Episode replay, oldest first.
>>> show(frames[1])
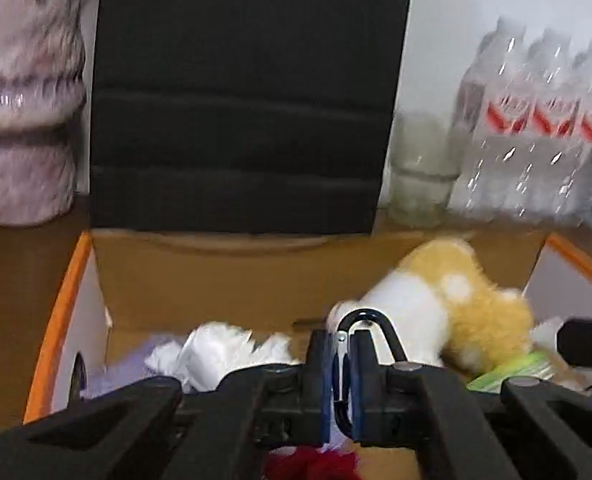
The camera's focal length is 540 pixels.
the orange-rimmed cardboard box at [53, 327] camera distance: 227 mm
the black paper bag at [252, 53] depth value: 416 mm
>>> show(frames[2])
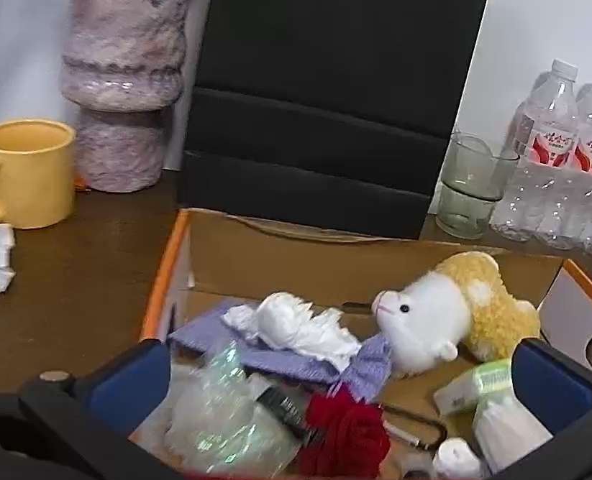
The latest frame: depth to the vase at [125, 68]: 479 mm
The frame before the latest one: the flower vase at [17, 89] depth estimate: 395 mm
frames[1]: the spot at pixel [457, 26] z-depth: 532 mm
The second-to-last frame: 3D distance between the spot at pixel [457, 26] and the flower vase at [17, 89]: 444 mm
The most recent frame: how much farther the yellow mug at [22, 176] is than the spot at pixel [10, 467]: 370 mm
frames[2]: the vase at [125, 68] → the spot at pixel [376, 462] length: 407 mm
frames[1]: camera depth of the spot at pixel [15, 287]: 376 mm
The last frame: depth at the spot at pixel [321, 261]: 421 mm
